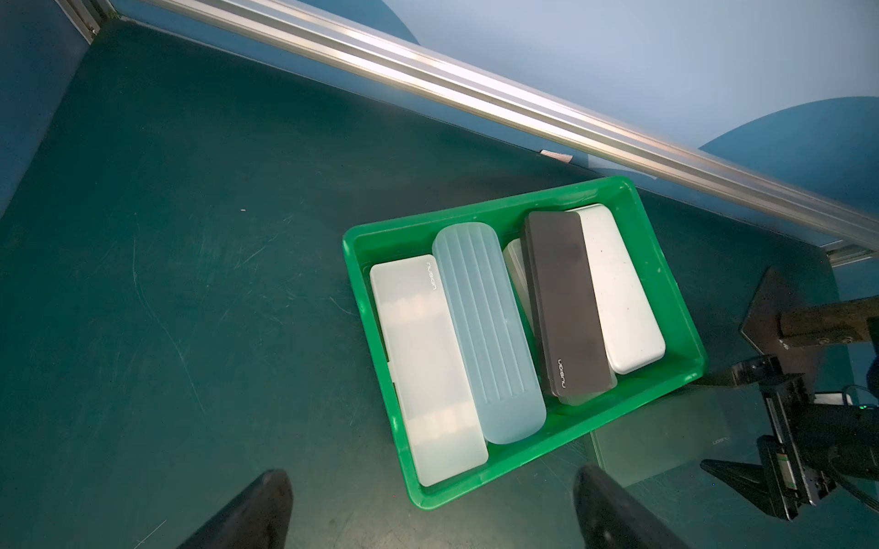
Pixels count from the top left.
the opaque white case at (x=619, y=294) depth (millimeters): 377
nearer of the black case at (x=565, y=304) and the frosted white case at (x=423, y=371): frosted white case
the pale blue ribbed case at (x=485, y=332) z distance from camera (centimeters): 31.3
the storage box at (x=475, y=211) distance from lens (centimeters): 33.3
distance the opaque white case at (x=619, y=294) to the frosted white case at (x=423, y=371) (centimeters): 26.2
